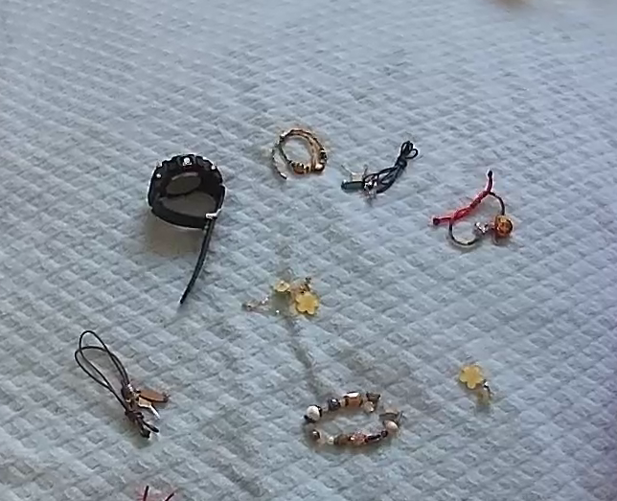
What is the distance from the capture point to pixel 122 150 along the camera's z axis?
567mm

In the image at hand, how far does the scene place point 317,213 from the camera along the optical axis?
544 mm

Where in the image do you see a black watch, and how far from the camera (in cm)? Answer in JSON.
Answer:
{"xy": [188, 188], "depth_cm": 54.3}

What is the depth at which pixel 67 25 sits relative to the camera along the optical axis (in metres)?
0.660

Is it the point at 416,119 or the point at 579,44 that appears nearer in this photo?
the point at 416,119

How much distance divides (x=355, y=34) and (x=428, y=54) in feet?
0.288

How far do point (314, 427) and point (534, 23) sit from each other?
61.7 centimetres

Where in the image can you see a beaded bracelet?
(354,422)

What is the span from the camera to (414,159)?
58.7 cm

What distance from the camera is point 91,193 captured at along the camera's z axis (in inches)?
21.29

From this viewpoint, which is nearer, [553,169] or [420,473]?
[420,473]

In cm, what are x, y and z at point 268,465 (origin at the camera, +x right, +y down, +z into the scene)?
(-2.9, 16.3, 42.6)

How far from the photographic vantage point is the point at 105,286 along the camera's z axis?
0.493 metres

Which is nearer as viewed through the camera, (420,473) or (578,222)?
(420,473)

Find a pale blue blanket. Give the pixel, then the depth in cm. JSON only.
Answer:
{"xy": [61, 33], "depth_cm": 65.3}

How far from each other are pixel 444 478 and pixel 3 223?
46.8 cm

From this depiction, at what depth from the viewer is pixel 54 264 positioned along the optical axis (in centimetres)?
50.1

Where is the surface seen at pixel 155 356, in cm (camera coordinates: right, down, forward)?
(-12.5, 8.6, 46.6)

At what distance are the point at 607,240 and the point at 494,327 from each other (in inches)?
7.16

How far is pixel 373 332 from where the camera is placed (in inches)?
19.20
